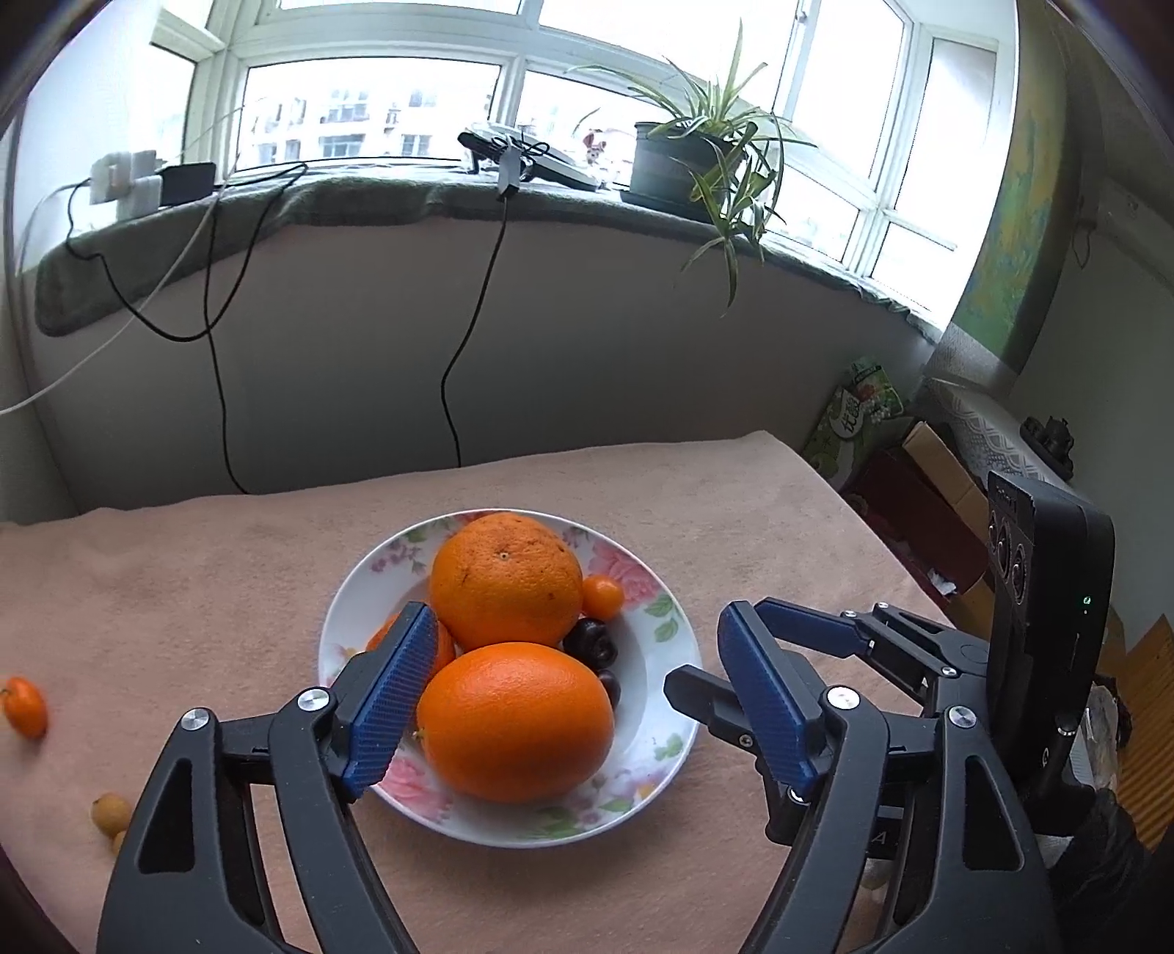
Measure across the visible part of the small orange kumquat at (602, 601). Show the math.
Real size ≈ 2.3 cm
Edge pixels: (602, 621), (604, 575)
Size in pixels = sqrt((604 - 602)^2 + (621 - 575)^2) = 46 px
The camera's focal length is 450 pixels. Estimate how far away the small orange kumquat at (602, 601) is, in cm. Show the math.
Distance = focal length * real size / size in pixels = 450 * 2.3 / 46 = 22.5 cm
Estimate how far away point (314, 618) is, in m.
0.204
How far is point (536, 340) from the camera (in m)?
0.430
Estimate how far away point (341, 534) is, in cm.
25.3
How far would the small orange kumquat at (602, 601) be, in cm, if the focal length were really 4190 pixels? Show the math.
Distance = focal length * real size / size in pixels = 4190 * 2.3 / 46 = 209.5 cm
